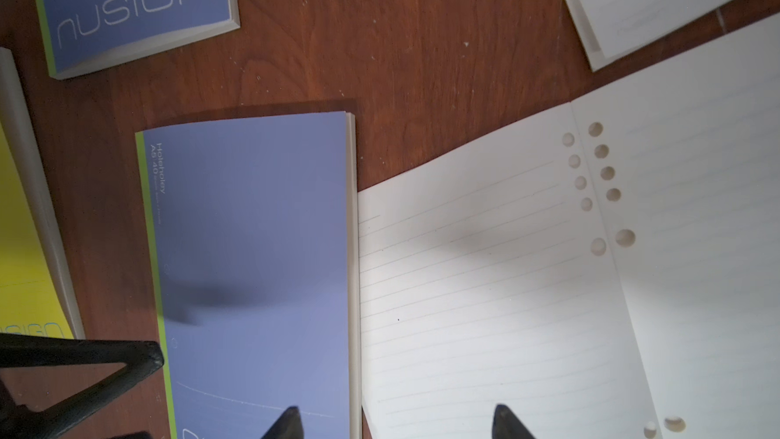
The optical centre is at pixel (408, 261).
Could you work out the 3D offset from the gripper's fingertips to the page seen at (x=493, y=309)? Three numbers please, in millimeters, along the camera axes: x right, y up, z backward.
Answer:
(47, 26, -60)
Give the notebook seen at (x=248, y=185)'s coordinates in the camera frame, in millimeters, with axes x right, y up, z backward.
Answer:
(-92, 40, -175)
